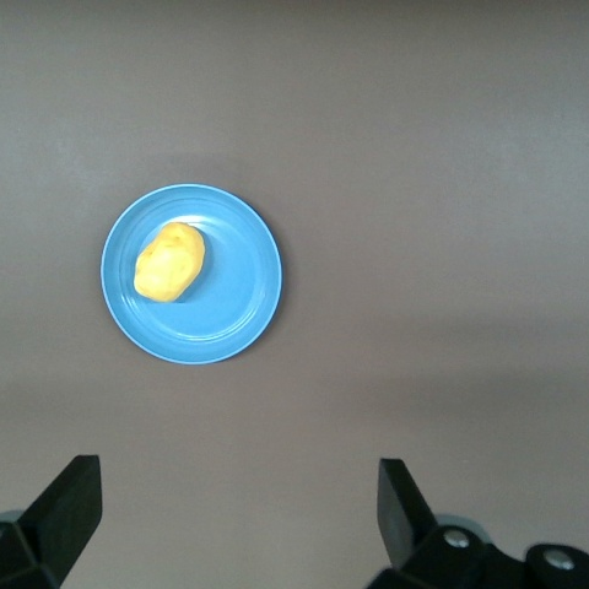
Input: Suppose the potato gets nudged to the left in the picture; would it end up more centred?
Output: no
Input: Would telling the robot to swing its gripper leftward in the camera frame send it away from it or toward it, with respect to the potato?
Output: toward it
